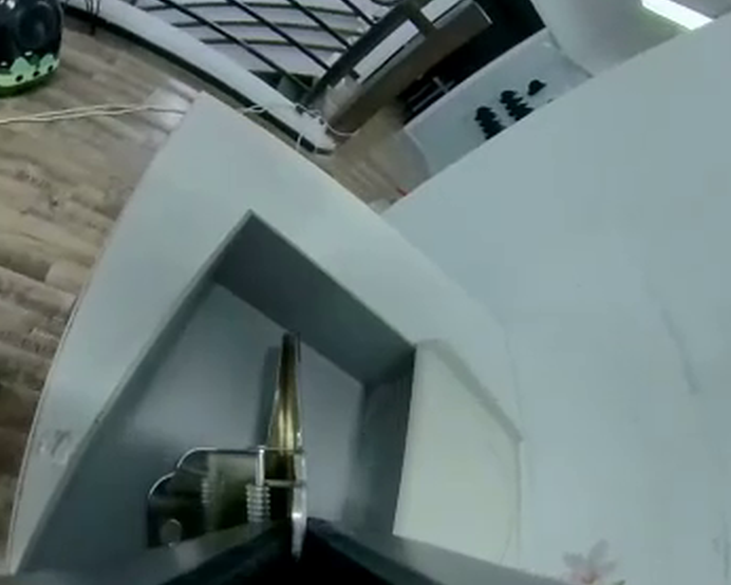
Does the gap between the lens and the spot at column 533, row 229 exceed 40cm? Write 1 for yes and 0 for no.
1
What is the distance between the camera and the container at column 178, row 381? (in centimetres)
approximately 13.0cm
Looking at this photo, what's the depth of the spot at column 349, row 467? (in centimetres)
approximately 17.4cm
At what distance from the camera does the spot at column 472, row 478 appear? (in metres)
approximately 0.168m
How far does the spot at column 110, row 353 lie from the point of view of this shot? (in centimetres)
approximately 11.4cm
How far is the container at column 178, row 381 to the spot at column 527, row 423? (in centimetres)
approximately 56.0cm
